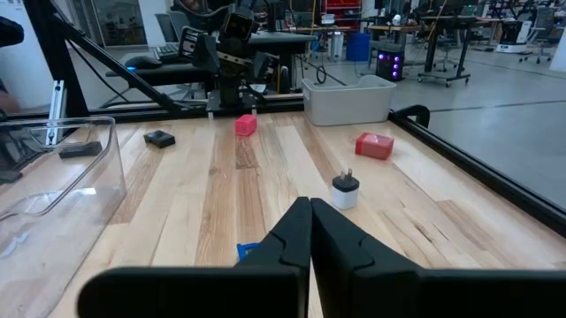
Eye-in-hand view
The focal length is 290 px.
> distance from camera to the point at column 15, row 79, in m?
3.59m
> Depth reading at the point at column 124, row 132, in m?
0.64m
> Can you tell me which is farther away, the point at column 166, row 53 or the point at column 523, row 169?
the point at column 523, row 169
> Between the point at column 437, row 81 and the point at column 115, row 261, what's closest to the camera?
the point at column 115, row 261
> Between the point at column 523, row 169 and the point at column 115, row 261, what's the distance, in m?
2.81m
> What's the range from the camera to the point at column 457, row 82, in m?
4.68m
